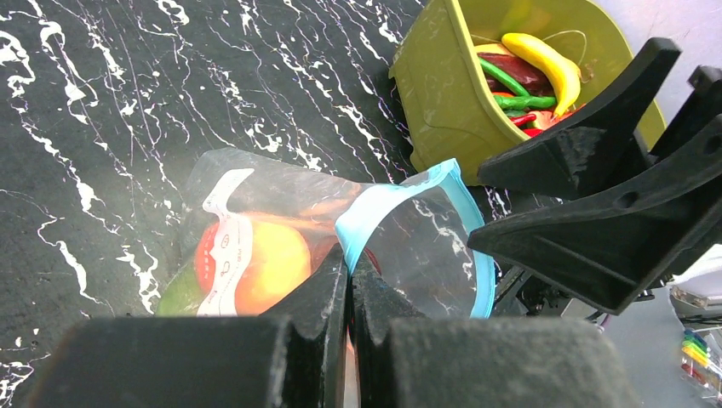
In this image, the depth of the spot at pixel column 415, row 38 is roughly 48.0 cm.
Depth-wise, of the spot at pixel column 145, row 185 and the spot at pixel column 610, row 196, the nearer is the spot at pixel column 610, row 196.
The spot at pixel column 645, row 240 sits 16.5 cm from the camera.
In camera coordinates, the spot at pixel column 496, row 142 has a depth of 40.0 cm.
In this photo, of the spot at pixel column 671, row 67 and the spot at pixel column 511, row 173, the one closer to the camera is the spot at pixel column 671, row 67.
